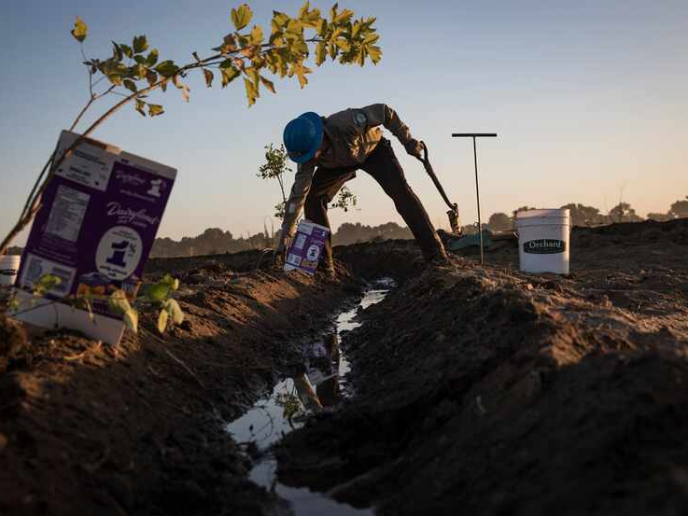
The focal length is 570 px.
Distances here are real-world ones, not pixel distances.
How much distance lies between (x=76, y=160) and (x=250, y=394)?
194cm

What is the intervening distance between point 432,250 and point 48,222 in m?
5.92

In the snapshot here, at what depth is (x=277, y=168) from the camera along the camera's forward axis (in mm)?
17472

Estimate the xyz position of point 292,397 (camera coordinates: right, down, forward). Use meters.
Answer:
(-0.37, 1.00, 4.06)

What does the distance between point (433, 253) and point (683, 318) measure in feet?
12.8

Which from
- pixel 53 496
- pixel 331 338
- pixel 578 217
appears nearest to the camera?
pixel 53 496

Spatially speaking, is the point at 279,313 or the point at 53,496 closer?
the point at 53,496

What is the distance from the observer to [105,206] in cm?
310

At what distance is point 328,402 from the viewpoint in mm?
3920

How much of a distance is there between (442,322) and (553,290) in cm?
140

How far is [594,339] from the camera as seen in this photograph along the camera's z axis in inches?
114

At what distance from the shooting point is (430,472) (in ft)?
7.29

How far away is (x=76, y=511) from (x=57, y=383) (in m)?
0.79

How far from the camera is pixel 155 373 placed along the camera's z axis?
11.0ft

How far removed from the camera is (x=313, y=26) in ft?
11.6

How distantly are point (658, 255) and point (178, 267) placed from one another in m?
14.5

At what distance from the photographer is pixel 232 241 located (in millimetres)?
57373

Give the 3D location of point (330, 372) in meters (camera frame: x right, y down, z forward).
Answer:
(-0.11, 0.95, 4.73)

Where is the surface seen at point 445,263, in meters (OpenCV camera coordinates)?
(1.43, 0.08, 8.07)

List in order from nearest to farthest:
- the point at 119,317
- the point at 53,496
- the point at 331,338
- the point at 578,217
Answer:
1. the point at 53,496
2. the point at 119,317
3. the point at 331,338
4. the point at 578,217

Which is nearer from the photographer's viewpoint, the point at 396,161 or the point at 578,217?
the point at 396,161

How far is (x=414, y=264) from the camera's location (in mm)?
12055

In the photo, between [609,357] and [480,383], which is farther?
[480,383]
